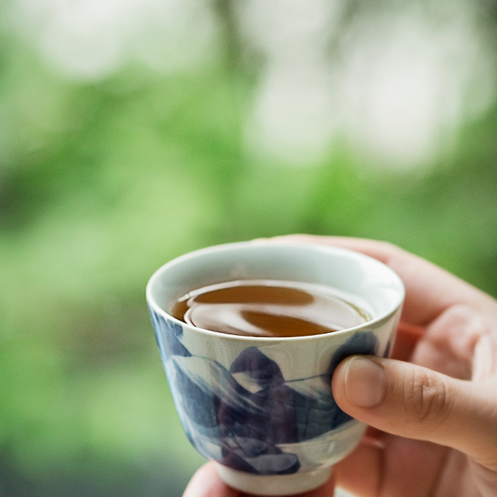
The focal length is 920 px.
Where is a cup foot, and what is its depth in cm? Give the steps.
Location: (273, 481)
Opposite edges: (222, 479), (325, 481)
Apparent span = √((325 - 222)² + (481 - 479)²) = 103 px
True span ≈ 3.2 cm
Distance = focal length × true span / apparent span = 920 × 3.2 / 103 = 28.6 cm
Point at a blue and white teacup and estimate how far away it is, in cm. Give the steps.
Location: (270, 374)
Opposite edges: (247, 491), (291, 244)
Apparent span = √((291 - 247)² + (491 - 244)²) = 251 px
True span ≈ 7.0 cm
Distance = focal length × true span / apparent span = 920 × 7.0 / 251 = 25.7 cm
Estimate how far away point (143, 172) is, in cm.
35.4
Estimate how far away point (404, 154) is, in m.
0.360
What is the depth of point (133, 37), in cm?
33.4
